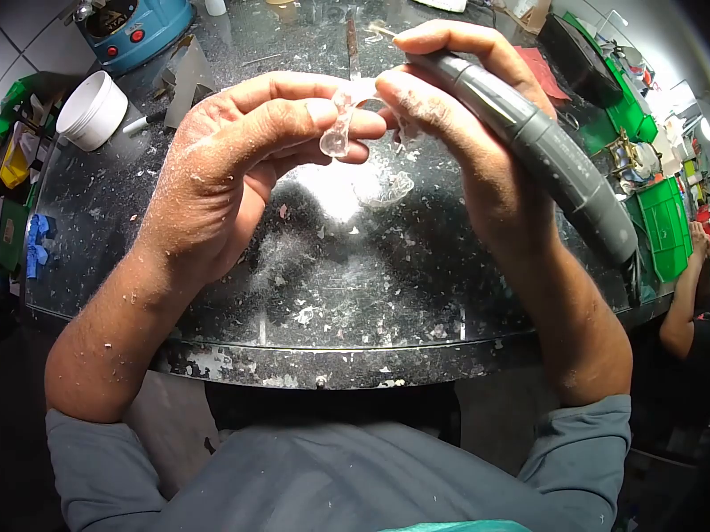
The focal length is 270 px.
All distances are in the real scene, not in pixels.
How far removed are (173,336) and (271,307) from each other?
0.309 feet

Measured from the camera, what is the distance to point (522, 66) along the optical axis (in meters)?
0.08

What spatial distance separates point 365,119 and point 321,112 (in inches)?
0.89

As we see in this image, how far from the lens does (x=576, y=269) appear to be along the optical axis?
132 millimetres

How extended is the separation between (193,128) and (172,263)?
0.222 feet

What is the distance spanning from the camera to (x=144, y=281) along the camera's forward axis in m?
0.11

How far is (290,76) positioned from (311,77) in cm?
1.1

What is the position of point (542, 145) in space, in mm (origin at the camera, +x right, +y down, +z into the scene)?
(76, -47, 82)

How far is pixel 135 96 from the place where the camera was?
21.3cm

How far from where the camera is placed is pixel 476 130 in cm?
9.9

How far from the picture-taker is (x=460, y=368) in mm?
206

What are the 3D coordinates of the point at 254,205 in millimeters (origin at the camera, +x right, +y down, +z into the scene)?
(-61, -37, 155)

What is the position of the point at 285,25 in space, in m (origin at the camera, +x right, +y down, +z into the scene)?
(-0.082, -0.309, 0.239)

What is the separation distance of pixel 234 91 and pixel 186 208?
0.226ft

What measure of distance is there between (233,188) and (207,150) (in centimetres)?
2.0

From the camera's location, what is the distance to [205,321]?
0.622 feet

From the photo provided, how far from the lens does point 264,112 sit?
88mm

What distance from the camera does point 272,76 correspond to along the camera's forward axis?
11.1 centimetres
